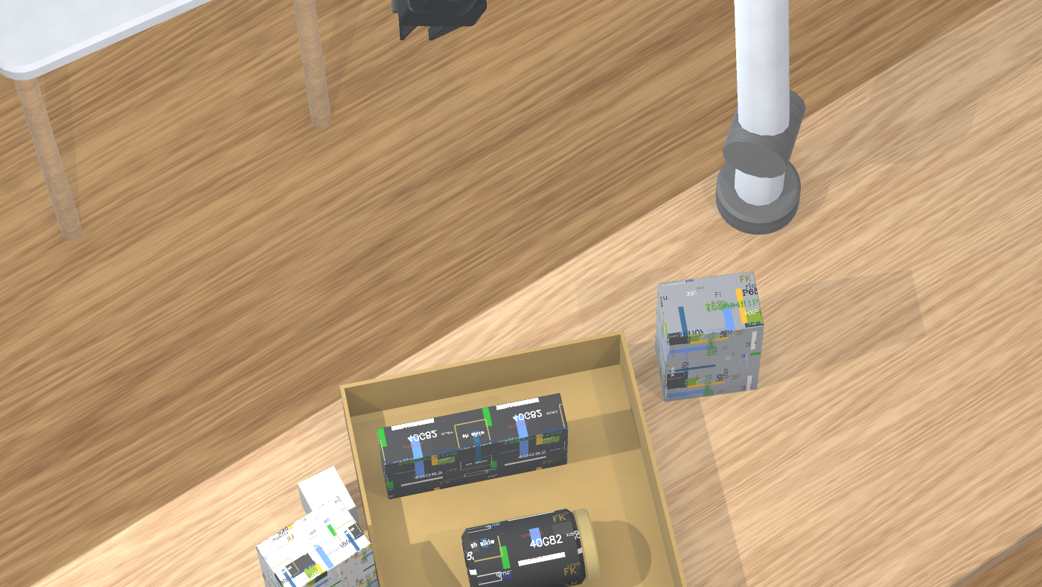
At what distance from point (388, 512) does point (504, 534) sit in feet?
0.51

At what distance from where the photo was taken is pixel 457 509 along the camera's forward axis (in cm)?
332.7

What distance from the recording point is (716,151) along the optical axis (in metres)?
4.44

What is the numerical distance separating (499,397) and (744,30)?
0.50m

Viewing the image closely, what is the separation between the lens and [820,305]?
3429 millimetres

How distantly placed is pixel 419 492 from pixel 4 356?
1156mm

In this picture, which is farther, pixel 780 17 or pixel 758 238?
pixel 758 238

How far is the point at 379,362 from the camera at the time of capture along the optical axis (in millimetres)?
4306

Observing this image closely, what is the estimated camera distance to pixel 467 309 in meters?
4.34

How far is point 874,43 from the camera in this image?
14.817 feet

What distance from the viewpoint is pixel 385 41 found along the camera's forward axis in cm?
453.2

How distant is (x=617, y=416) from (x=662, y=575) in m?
0.18

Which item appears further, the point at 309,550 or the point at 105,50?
the point at 105,50

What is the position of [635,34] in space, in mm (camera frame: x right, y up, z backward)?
(161, 365, -4530)

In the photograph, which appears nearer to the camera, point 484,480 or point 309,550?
point 309,550

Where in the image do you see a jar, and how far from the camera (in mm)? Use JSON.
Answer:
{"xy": [532, 551], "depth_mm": 3222}

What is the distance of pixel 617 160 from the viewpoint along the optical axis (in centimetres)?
443.9

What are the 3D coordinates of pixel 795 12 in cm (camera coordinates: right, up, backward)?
(38.8, 39.8, -454.2)
